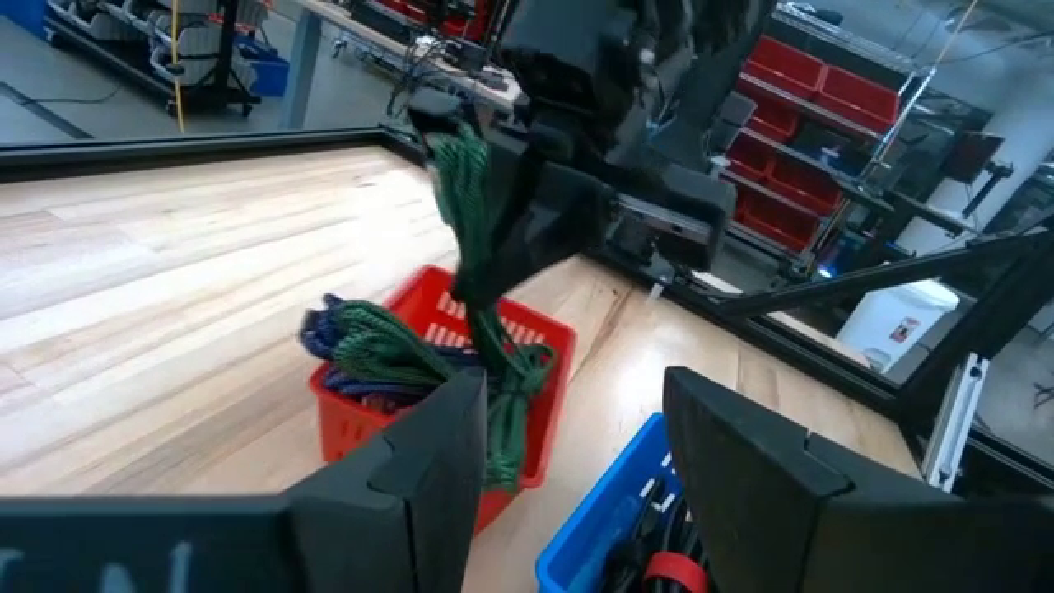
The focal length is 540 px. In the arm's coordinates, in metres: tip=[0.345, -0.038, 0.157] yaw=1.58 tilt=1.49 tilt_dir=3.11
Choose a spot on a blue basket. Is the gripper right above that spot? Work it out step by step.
Blue basket: at (568, 569)
Spot straight below the gripper: below the image
Error right in the image ~ 0.063 m
Error up in the image ~ 0.065 m
Image right, in the arm's axes = (cos(yaw), sin(yaw)) = (cos(1.58), sin(1.58)) = (-0.009, 1.000)
Image up, in the arm's axes = (-sin(yaw), cos(yaw)) = (-1.000, -0.009)
Move = error right * image right + error up * image up = 0.063 * (-0.009, 1.000) + 0.065 * (-1.000, -0.009) = (-0.066, 0.062) m
Goal = tip + move = (0.345, -0.038) + (-0.066, 0.062) = (0.279, 0.024) m
Distance to move = sqrt((-0.066)**2 + 0.062**2) = 0.091 m
Lined up (within 0.02 m)? 0.091 >= 0.02, so no
